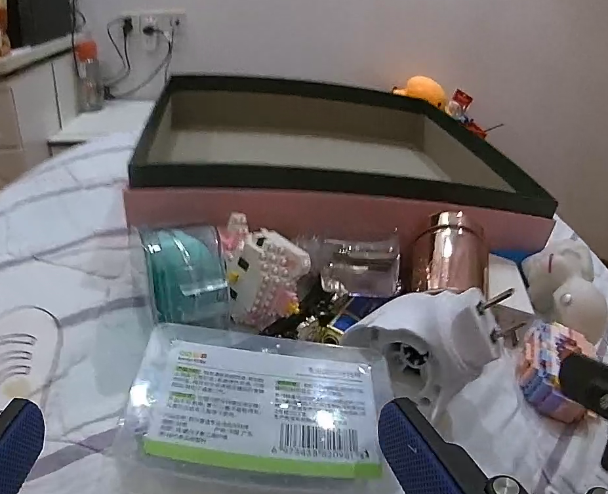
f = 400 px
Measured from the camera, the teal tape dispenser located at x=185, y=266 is 15.6 centimeters away.
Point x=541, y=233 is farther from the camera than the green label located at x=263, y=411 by 14.2 centimeters.
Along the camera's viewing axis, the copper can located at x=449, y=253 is 20.1 centimeters out.
